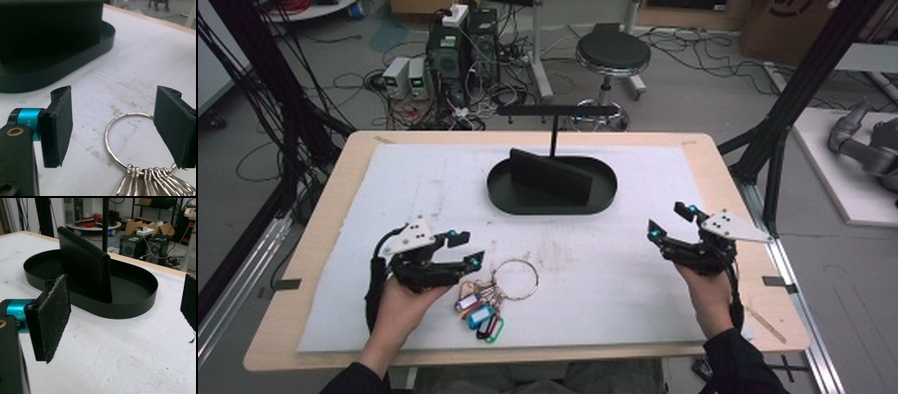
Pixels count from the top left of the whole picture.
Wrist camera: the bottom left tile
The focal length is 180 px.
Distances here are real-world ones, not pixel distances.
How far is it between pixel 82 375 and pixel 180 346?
13.6cm

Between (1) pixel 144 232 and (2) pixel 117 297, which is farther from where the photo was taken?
(1) pixel 144 232

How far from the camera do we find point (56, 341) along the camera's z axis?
0.302ft

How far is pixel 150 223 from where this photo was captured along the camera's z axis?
250.5 centimetres

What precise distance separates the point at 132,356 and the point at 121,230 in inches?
128.78

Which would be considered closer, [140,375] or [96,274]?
[140,375]

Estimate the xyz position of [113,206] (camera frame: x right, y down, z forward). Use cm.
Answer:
(30.2, -168.1, 330.7)

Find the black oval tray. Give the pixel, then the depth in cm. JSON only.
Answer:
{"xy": [135, 306], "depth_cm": 27.3}

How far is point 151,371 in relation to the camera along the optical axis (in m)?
0.207

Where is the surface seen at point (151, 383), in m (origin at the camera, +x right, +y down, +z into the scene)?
(0.060, 0.098, 0.195)

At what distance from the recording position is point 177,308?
0.306 m

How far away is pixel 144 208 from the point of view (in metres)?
3.118

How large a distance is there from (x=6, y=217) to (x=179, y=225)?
2.180m

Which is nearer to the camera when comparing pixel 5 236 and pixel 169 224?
pixel 5 236

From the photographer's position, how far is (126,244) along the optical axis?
5.337 ft

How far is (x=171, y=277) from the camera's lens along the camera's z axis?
40.3cm

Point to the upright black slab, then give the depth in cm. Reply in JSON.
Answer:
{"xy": [86, 271], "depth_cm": 32.6}

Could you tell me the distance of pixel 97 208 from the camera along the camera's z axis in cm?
298.5

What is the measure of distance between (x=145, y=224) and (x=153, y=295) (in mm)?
2355
